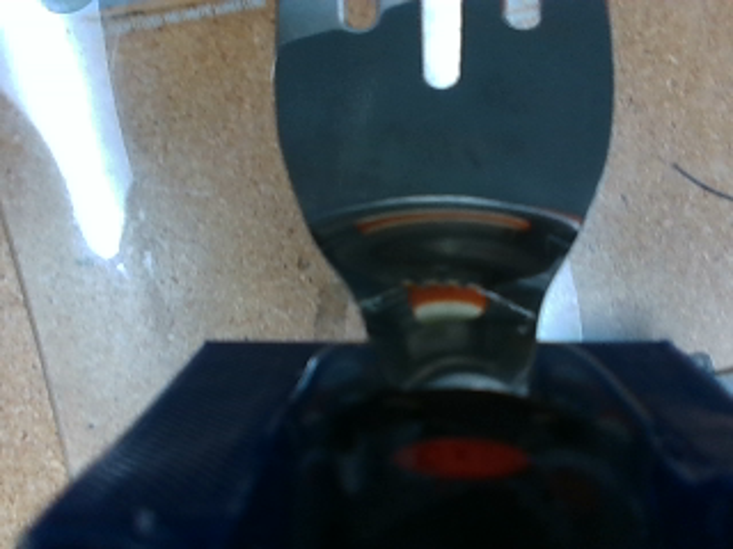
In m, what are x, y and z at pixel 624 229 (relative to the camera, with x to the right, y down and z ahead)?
(0.091, -0.016, 0.260)

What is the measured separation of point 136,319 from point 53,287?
1.20 inches

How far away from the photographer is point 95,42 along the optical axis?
24.4 centimetres

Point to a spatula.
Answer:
(443,138)

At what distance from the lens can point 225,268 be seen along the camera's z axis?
0.828 ft

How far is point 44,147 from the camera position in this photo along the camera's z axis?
24.6cm

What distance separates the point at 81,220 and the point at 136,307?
0.118 feet

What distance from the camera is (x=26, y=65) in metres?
0.24

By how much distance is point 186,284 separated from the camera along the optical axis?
0.25 metres

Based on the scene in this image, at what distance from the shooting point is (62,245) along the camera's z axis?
249 mm

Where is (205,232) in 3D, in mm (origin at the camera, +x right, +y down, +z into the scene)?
(-62, -15, 251)

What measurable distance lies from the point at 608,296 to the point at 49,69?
8.46 inches

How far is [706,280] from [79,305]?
22.9 centimetres

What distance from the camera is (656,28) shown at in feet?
0.83

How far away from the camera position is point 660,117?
0.26 meters
